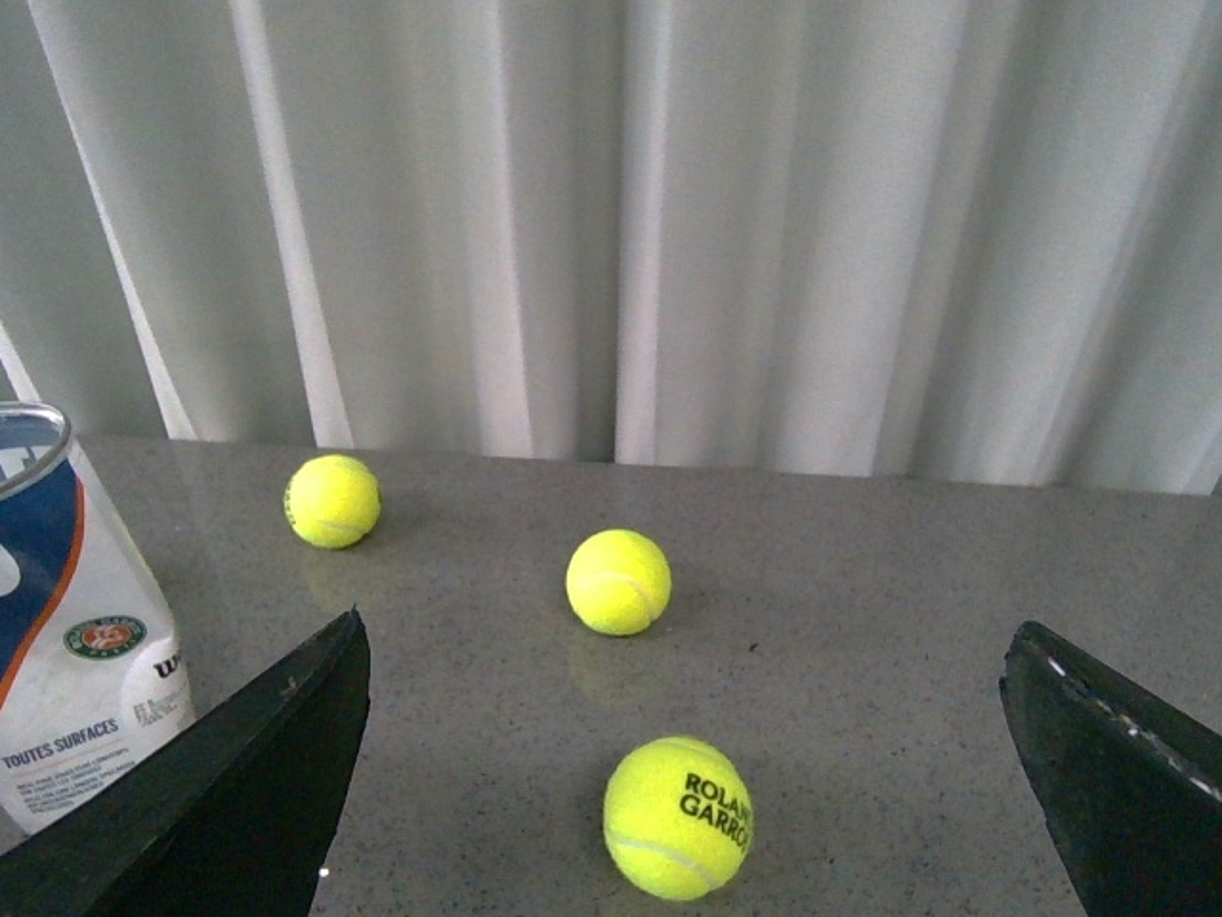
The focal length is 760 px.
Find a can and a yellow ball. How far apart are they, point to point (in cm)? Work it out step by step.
Can: pixel (69, 610), depth ≈ 27.4 cm
Yellow ball: pixel (676, 807), depth ≈ 32.4 cm
Difference across the image ≈ 24.4 cm
Depth difference = 32.4 - 27.4 = 5.0 cm
Distance = √(difference across the image² + depth difference²) = √(24.4² + 5.0²) = 24.9 cm
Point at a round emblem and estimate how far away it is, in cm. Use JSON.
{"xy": [104, 639], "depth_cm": 28.9}
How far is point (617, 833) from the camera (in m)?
0.331
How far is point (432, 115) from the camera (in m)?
0.566
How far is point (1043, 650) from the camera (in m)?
0.091
